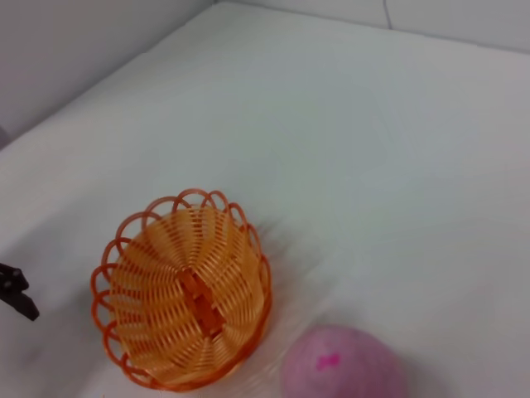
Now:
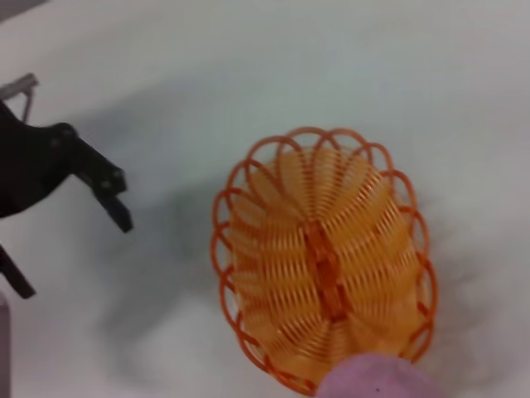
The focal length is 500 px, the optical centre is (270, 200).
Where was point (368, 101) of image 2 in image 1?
[218, 173]
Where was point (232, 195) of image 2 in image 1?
[109, 269]
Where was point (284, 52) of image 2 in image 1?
[148, 162]
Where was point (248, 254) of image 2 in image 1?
[131, 312]
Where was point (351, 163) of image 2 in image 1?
[202, 214]
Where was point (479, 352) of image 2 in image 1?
[330, 316]
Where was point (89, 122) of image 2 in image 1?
out of view
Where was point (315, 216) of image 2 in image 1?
[187, 266]
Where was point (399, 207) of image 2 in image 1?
[239, 229]
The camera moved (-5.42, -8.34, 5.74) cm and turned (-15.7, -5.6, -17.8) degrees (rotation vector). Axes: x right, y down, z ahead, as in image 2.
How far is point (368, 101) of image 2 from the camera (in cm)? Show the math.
Match in image 1: (218, 173)
Lens distortion: small
With the camera's turn undone = (218, 173) rotated by (15.7, 5.6, 17.8) degrees = (298, 24)
Disparity in y = 24 − 101 = -77 px
Pixels from centre = 24 − 200 = -176 px
Depth = (focal length × move down − pixels from centre × move ahead) ÷ disparity = (500 × (-8.34) − (-176) × 5.74) ÷ (-77) = (-4170 − (-1010.24)) ÷ (-77) = -3159.76 ÷ (-77) = 41.0 cm
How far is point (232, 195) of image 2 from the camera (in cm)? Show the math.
Match in image 1: (109, 269)
Lens distortion: small
With the camera's turn undone = (109, 269) rotated by (15.7, 5.6, 17.8) degrees = (167, 89)
Disparity in y = 89 − 195 = -106 px
Pixels from centre = 89 − 200 = -111 px
Depth = (focal length × move down − pixels from centre × move ahead) ÷ disparity = (500 × (-8.34) − (-111) × 5.74) ÷ (-106) = (-4170 − (-637.14)) ÷ (-106) = -3532.86 ÷ (-106) = 33.3 cm
